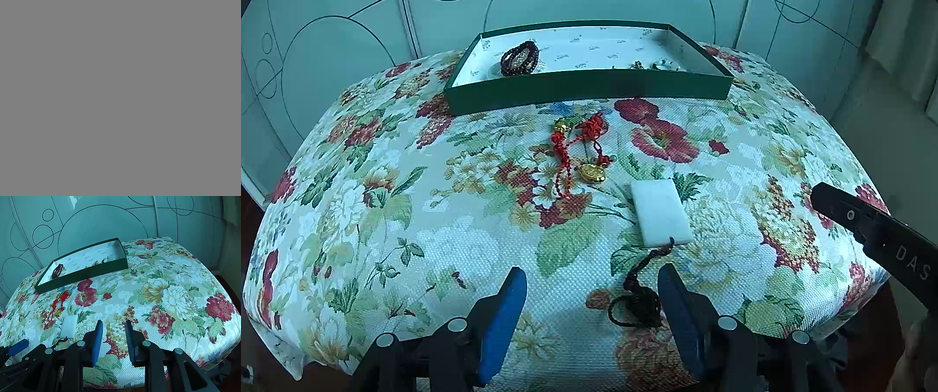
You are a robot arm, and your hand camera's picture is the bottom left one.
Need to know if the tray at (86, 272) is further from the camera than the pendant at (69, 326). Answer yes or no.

yes

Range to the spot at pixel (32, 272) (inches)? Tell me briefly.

Close to 21.7 inches.

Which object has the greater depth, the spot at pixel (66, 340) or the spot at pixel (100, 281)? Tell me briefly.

The more distant is the spot at pixel (100, 281).

